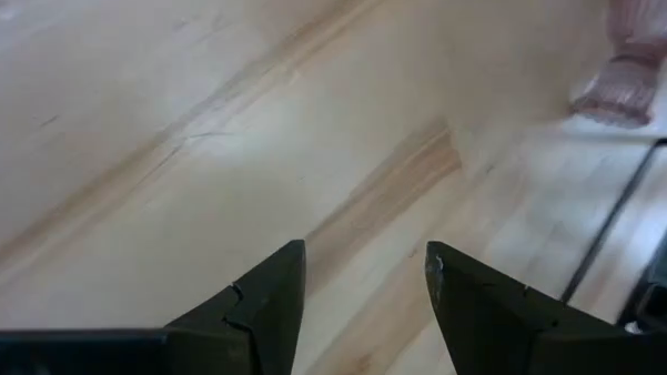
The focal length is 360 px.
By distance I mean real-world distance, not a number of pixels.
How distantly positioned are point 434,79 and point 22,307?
0.187m

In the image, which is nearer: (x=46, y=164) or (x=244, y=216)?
(x=46, y=164)

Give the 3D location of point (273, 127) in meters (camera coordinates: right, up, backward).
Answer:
(-0.023, 0.023, -0.137)

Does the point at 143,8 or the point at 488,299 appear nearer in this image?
the point at 488,299

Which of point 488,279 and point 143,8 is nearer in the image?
point 488,279

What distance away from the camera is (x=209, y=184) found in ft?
0.404

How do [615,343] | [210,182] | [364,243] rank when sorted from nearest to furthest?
1. [615,343]
2. [210,182]
3. [364,243]

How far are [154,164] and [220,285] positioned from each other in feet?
0.158

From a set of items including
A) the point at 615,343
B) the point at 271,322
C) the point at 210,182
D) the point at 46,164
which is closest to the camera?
the point at 615,343

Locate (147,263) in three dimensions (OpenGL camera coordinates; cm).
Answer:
(-5.9, -2.4, -11.3)

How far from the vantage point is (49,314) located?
0.098 meters

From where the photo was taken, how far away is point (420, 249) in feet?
0.647

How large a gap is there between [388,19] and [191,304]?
0.477 feet

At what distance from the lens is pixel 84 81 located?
0.319 feet

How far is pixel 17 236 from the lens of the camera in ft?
0.302

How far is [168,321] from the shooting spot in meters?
0.118

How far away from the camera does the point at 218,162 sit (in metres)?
0.124

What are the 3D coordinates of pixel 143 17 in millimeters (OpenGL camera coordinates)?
(-56, 50, -106)

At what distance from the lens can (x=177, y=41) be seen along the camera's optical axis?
0.112m

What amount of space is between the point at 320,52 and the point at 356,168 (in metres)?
0.052

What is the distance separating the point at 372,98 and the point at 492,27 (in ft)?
0.324

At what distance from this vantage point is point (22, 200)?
0.092 metres

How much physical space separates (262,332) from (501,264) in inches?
8.72
